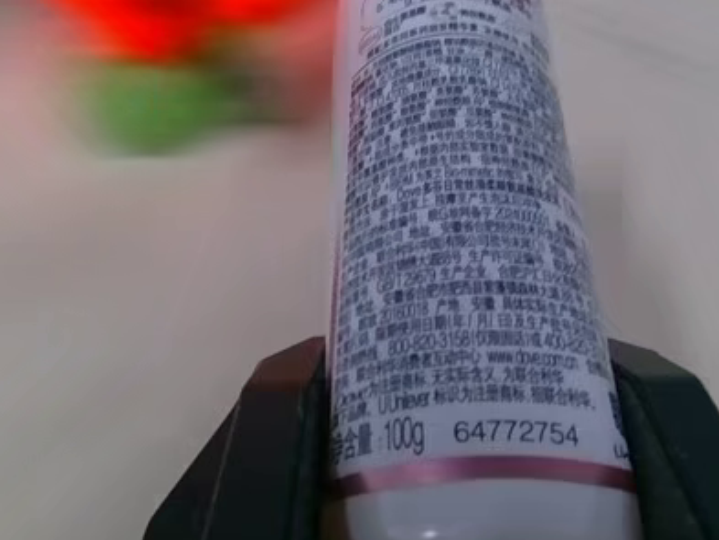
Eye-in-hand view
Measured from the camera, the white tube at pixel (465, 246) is 7.3 cm away.
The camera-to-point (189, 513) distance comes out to 6.1 cm.
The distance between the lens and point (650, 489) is 6.4 cm.
